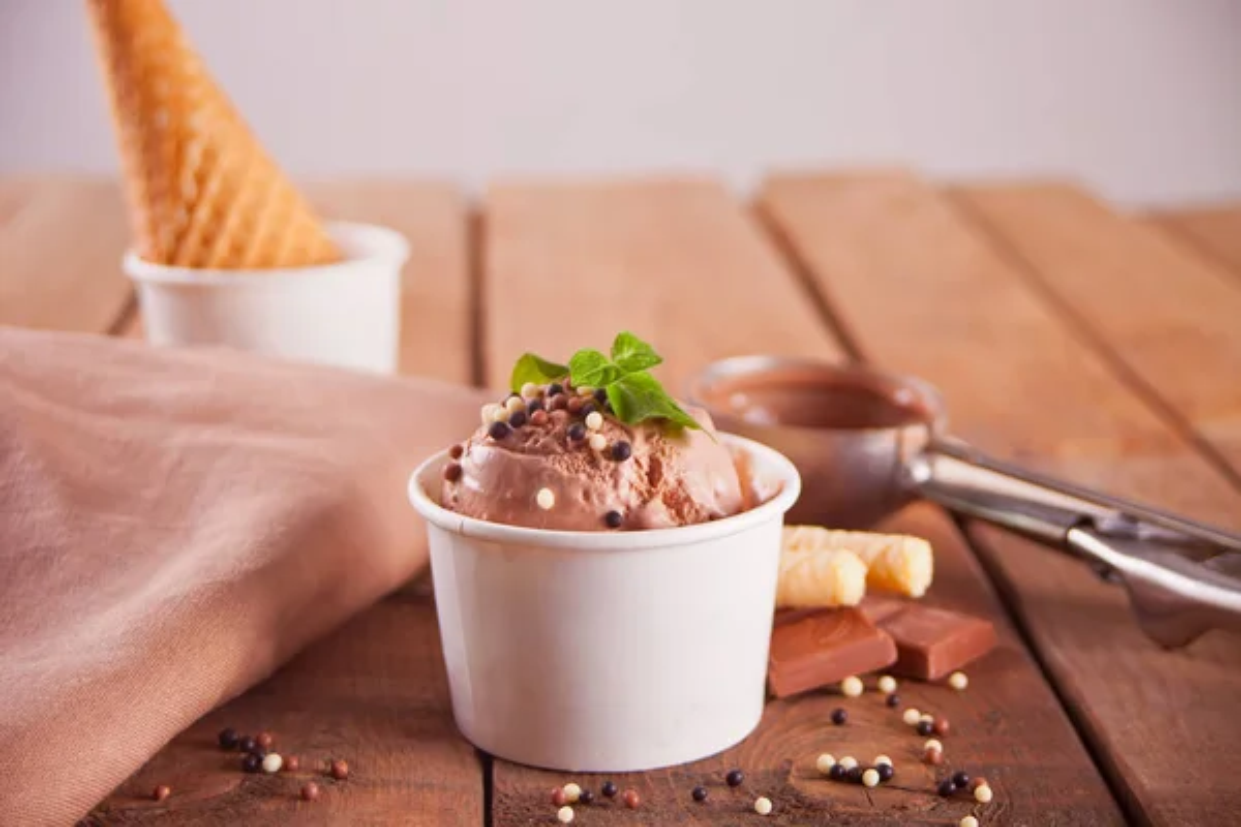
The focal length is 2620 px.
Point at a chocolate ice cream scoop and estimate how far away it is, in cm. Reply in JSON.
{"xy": [590, 470], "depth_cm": 61.5}
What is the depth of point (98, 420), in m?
0.692
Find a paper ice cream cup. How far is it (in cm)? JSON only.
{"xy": [609, 629], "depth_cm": 60.5}
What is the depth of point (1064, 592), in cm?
72.1
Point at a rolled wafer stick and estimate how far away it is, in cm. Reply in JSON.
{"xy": [875, 555], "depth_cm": 68.5}
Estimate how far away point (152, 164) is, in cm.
81.8
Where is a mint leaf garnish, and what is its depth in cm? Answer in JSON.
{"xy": [613, 379], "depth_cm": 63.1}
